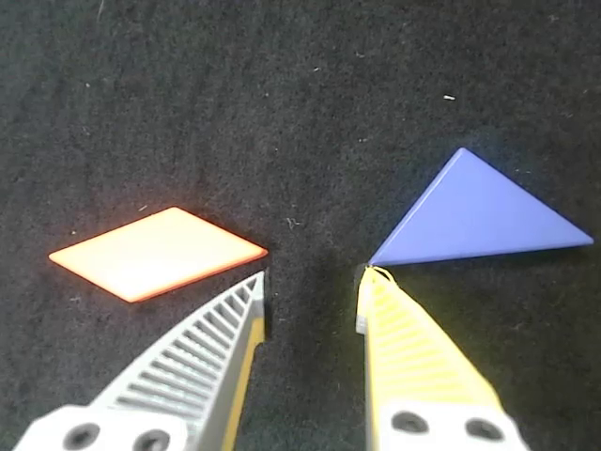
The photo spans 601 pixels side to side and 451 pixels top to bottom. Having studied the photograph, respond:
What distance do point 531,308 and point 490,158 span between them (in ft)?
0.164

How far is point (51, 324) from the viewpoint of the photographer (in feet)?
0.541

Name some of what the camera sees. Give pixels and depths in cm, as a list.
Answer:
- orange parallelogram (155, 252): 15.4 cm
- purple triangle (479, 220): 13.1 cm

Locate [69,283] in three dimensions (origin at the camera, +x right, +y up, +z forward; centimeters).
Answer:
(-8.5, -2.4, 16.5)

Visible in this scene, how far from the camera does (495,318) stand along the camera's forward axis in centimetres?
13.7

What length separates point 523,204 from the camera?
13.0 centimetres

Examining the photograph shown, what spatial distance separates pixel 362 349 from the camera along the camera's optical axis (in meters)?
0.144

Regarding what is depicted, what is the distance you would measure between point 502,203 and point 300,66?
8.4 cm

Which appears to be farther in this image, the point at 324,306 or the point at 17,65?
the point at 17,65

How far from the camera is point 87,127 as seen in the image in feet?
0.558

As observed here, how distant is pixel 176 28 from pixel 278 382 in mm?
138

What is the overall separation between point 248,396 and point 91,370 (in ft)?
0.200

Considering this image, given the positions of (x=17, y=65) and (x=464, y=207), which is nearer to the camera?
(x=464, y=207)

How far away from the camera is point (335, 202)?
0.491 feet

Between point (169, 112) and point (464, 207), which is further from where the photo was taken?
point (169, 112)

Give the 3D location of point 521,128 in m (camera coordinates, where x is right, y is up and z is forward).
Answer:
(0.076, 0.031, 0.142)

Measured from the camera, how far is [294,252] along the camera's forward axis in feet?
0.495

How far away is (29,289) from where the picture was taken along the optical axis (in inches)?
6.61
